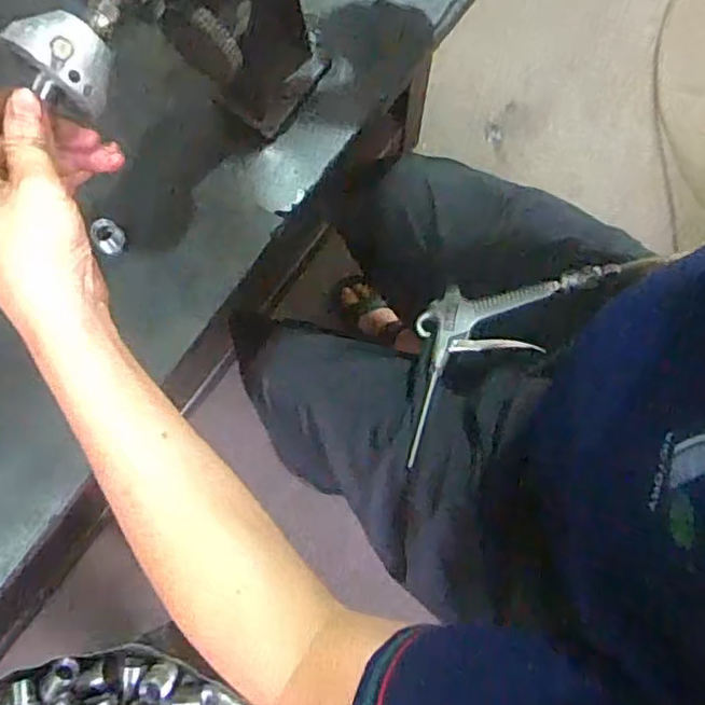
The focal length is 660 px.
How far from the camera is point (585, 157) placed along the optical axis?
1193mm

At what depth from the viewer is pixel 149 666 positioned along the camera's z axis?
452mm

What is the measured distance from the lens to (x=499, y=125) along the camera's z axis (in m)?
1.179

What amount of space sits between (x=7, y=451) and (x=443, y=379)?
0.351m

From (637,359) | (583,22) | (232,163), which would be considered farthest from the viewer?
(583,22)

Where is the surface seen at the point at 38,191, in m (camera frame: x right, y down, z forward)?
(-0.141, -0.072, 0.296)

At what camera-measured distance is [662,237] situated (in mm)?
1189

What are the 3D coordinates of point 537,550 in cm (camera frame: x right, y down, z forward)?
(14.8, 15.9, 52.8)

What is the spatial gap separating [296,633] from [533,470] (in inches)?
12.61

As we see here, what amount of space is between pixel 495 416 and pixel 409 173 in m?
0.242

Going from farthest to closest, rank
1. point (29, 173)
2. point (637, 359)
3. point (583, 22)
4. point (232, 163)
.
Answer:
point (583, 22) > point (637, 359) > point (232, 163) > point (29, 173)

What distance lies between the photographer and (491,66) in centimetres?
115.2

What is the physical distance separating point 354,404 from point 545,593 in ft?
0.725

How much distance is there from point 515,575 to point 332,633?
0.862 ft

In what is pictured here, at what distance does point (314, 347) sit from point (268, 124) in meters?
0.214

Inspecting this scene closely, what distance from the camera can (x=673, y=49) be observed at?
3.729 ft

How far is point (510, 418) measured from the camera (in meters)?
0.574

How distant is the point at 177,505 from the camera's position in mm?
307

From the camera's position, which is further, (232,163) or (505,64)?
(505,64)

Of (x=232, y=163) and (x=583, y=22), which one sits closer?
(x=232, y=163)

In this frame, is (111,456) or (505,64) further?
(505,64)

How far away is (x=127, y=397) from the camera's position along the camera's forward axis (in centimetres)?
31.3

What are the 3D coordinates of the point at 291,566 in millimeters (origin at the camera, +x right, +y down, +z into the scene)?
(-30, 105, 323)
